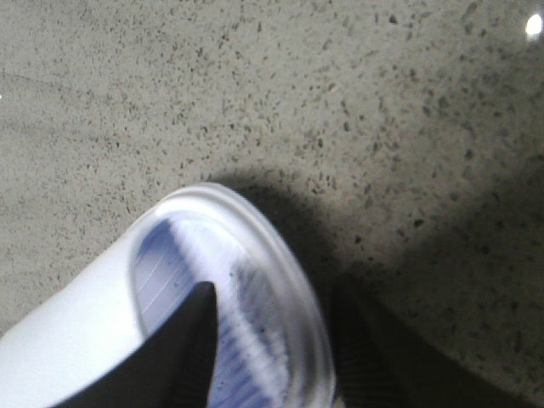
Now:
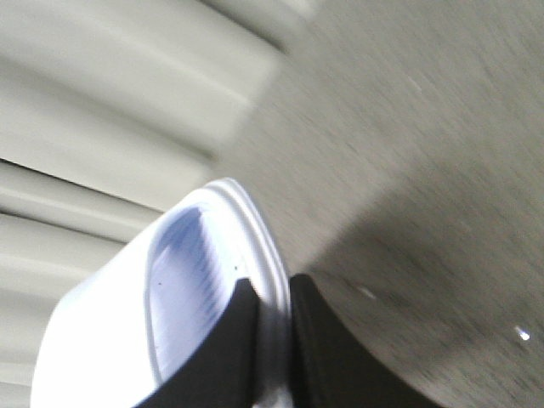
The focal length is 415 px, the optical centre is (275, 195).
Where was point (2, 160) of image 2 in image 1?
out of view
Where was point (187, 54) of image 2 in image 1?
out of view
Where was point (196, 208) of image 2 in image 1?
moved
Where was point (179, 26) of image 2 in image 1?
out of view
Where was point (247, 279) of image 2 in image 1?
moved
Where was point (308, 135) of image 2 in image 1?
out of view
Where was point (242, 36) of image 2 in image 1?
out of view
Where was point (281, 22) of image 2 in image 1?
out of view
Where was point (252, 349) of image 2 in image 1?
on the gripper
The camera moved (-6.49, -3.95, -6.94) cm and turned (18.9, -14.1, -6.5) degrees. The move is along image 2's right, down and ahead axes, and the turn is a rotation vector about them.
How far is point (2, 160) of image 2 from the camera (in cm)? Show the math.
In image 1: out of view, so can't triangulate
Estimated depth ≈ 48.3 cm
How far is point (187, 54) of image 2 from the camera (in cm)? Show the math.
In image 1: out of view, so can't triangulate
Estimated depth ≈ 45.1 cm
